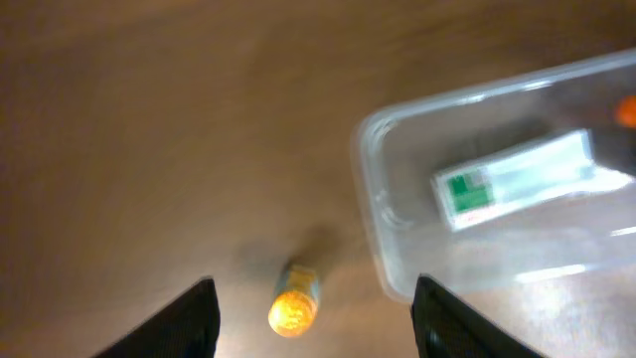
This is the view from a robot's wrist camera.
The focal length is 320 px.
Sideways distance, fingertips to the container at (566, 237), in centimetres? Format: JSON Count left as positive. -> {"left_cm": -24.2}
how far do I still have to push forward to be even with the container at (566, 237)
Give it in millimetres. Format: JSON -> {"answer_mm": 185}
